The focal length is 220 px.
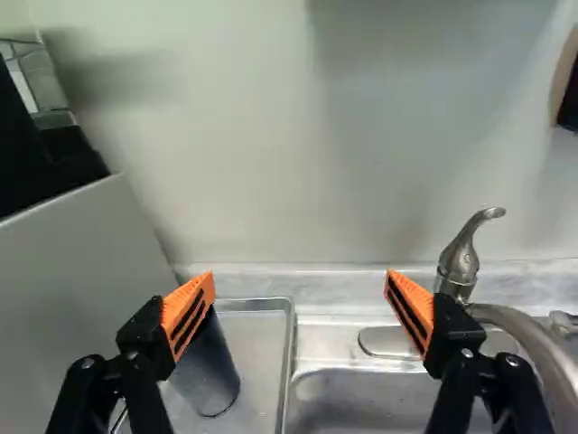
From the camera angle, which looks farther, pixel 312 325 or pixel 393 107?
pixel 312 325

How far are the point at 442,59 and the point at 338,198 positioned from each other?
23.2 centimetres

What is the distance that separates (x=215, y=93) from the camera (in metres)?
0.322

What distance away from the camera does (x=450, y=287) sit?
11.97 inches

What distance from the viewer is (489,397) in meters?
0.103

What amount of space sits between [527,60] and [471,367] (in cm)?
39.5

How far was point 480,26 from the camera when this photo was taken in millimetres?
256

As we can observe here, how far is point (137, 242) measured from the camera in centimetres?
34.3

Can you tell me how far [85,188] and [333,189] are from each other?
0.348 m

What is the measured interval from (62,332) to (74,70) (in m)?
0.381

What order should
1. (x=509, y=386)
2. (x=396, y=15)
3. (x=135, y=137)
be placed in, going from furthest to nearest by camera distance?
(x=135, y=137) → (x=396, y=15) → (x=509, y=386)

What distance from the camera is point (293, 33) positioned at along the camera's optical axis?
0.919 ft

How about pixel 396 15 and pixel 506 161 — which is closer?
pixel 396 15

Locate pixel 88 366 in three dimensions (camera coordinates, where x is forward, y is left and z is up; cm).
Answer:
(9.8, 9.8, -6.6)

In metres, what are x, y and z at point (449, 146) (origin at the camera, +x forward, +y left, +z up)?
(0.327, -0.231, 0.121)

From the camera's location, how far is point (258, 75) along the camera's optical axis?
0.306 meters

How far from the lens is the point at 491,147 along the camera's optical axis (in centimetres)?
32.1

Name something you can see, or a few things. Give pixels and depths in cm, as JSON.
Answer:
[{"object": "faucet", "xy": [525, 325], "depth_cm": 18.9}, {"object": "cup", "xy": [209, 374], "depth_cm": 27.0}]
